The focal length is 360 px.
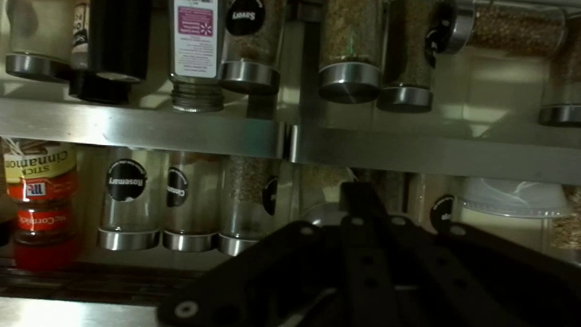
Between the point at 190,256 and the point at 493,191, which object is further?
the point at 190,256

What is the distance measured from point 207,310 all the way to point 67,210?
0.810ft

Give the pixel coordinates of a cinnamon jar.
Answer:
[190, 207]

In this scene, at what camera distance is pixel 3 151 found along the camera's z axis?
9.86 inches

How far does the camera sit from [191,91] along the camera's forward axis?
273 mm

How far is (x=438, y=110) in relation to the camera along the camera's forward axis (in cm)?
32.2

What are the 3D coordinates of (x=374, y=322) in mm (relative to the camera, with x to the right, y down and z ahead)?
(17, 33, 73)

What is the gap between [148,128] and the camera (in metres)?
0.229

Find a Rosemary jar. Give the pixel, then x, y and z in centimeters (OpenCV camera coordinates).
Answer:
[126,200], at (-11.9, 2.7, 25.9)

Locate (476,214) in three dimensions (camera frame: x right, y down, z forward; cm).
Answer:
(16.6, 4.6, 31.9)

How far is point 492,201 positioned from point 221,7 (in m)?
0.235

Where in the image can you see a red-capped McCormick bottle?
(43, 220)

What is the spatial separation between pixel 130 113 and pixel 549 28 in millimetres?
311

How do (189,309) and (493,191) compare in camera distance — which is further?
(493,191)

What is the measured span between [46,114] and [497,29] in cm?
32.3

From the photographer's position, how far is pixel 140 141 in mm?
228

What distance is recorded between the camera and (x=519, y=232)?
1.058 ft

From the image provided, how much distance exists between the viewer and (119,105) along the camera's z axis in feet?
1.004

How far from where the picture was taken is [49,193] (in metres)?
0.259

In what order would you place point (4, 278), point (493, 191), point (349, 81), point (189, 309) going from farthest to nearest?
point (4, 278) → point (493, 191) → point (349, 81) → point (189, 309)
